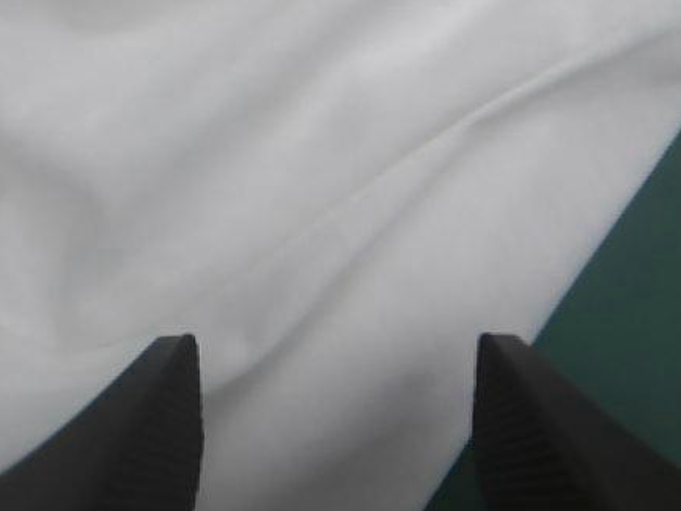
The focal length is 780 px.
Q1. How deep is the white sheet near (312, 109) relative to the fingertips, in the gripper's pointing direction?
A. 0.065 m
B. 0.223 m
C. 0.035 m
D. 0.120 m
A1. A

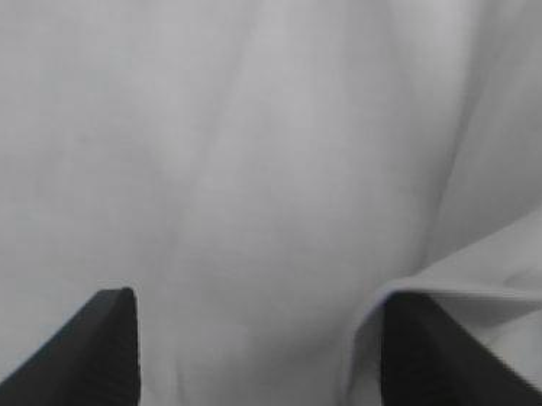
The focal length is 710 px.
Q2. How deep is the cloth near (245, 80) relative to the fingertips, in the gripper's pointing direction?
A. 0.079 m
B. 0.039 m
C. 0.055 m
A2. A

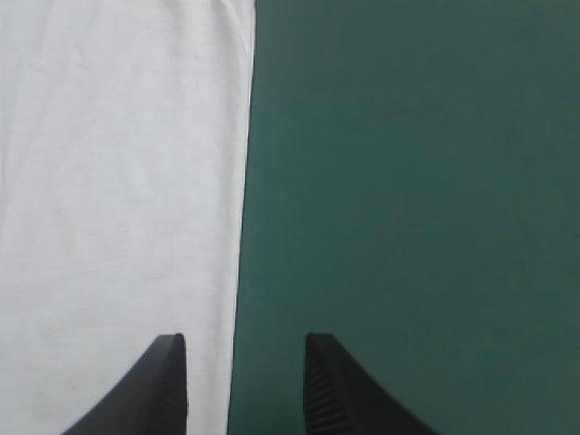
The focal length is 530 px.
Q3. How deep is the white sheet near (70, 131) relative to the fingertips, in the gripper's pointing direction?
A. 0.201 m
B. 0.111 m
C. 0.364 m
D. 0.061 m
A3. A

